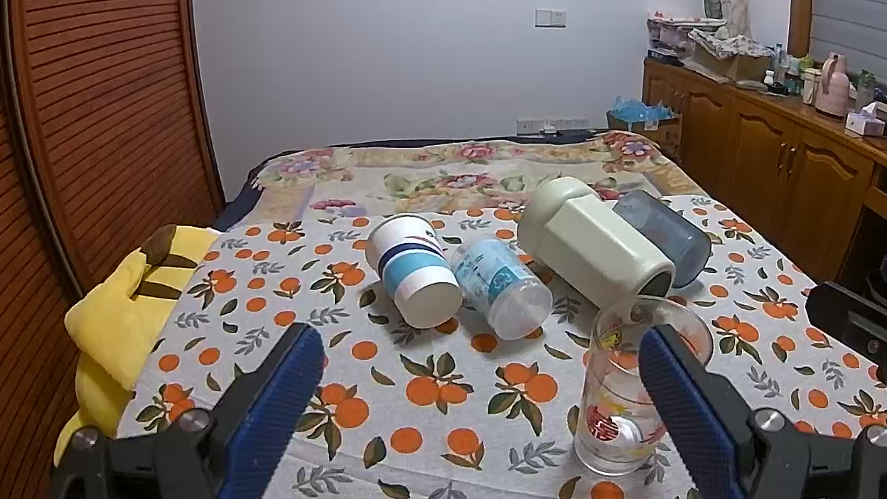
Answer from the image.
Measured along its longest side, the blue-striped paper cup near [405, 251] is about 0.103 meters.
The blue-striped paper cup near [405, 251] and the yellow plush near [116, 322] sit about 0.424 meters from each other.
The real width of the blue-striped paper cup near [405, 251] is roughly 0.055 meters.
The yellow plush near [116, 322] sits 0.398 meters from the camera.
